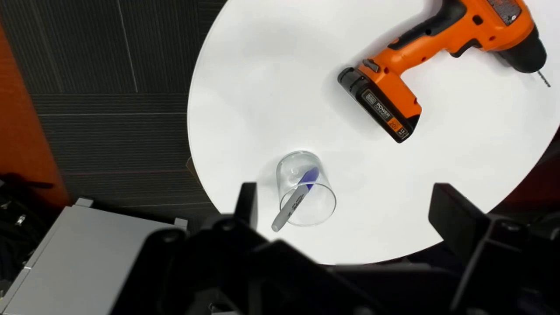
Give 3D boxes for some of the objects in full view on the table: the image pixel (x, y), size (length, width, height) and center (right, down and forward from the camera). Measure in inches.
- clear glass cup: [302, 181], [3.1, 2.9, 3.4], [1.4, 1.7, 19.5] in

